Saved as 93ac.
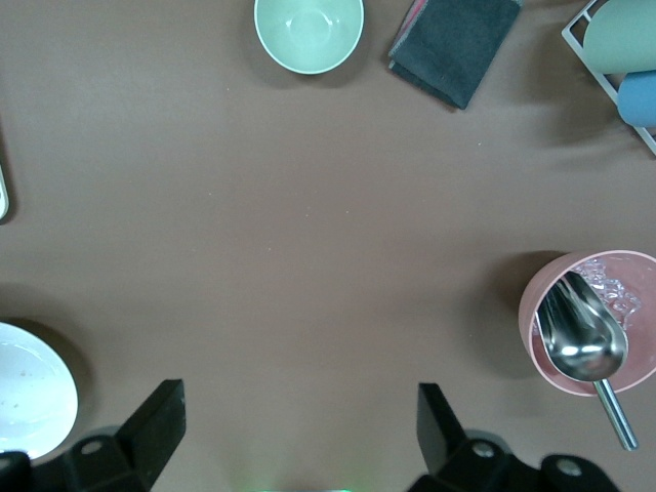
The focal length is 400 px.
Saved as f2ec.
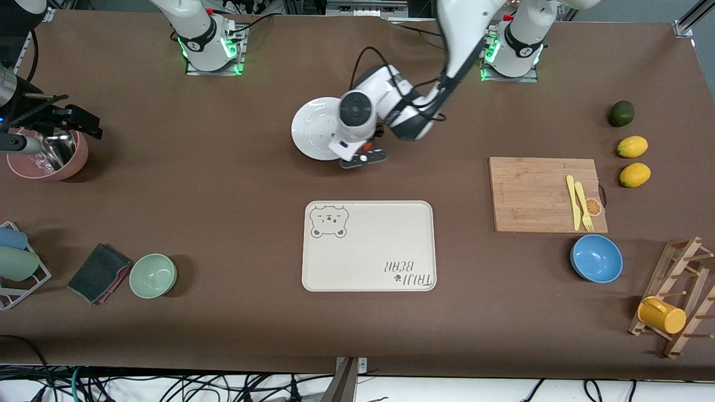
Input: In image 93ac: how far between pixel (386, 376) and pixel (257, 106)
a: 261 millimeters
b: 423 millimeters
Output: b
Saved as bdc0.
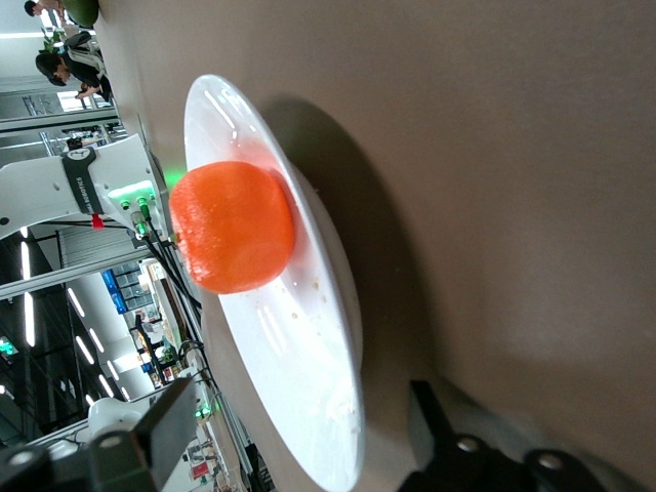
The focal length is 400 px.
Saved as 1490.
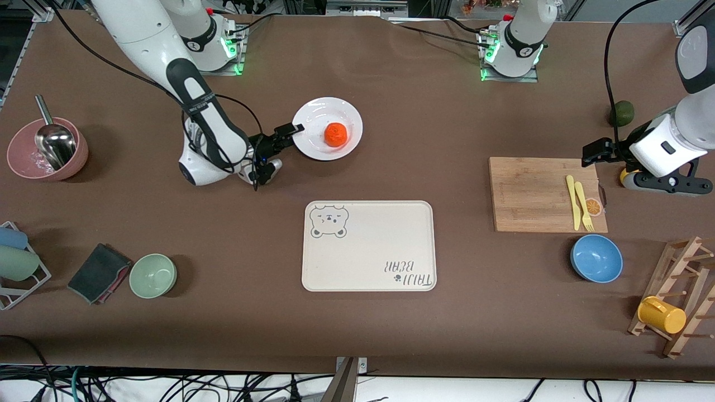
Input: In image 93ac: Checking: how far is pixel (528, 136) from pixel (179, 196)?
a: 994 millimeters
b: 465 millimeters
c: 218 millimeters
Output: b
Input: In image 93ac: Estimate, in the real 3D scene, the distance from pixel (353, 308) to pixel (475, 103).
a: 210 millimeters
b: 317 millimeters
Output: b
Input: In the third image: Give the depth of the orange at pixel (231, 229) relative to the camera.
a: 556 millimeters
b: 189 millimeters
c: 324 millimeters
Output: b
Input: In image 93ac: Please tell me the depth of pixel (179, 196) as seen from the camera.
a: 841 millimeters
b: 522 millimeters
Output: b
